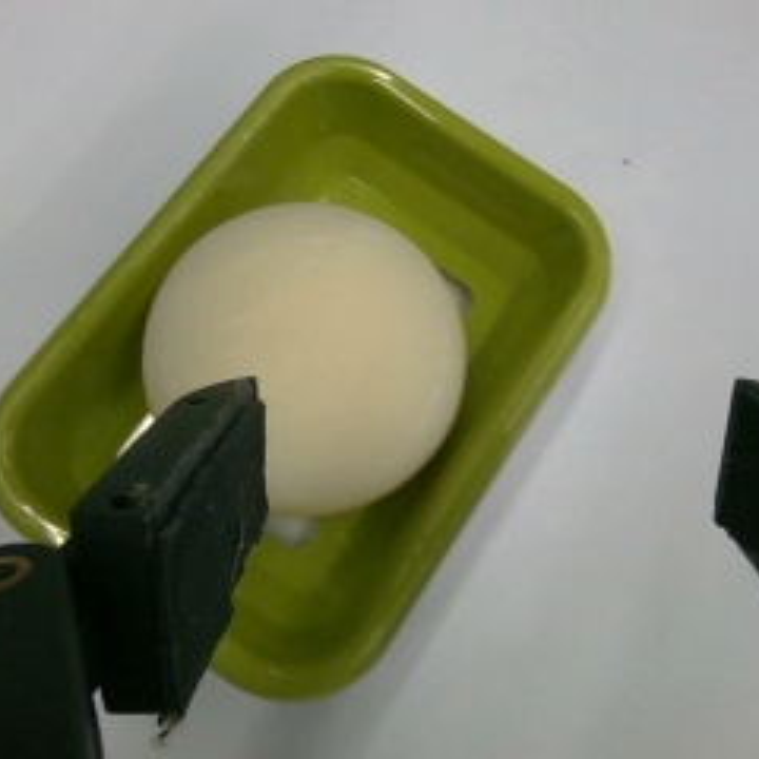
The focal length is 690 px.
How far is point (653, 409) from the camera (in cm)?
19.0
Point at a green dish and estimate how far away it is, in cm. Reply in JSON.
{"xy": [343, 137], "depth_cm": 18.1}
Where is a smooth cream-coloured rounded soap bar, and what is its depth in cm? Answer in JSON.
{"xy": [305, 302], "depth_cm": 13.6}
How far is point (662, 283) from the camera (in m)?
0.20
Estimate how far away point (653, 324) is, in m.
0.20
